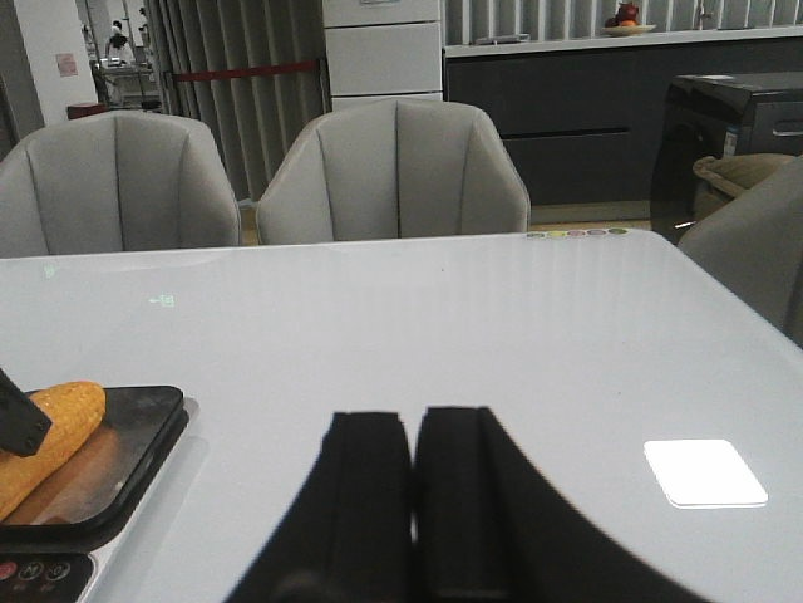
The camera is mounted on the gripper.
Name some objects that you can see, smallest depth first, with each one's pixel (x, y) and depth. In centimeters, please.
1. black electric griddle: [85, 503], 34.7 cm
2. orange bread loaf: [75, 410], 38.7 cm
3. white square sheet: [699, 474], 40.1 cm
4. gray upholstered chair: [753, 245], 73.5 cm
5. gray upholstered chair: [387, 168], 116.9 cm
6. gray upholstered chair: [124, 180], 118.2 cm

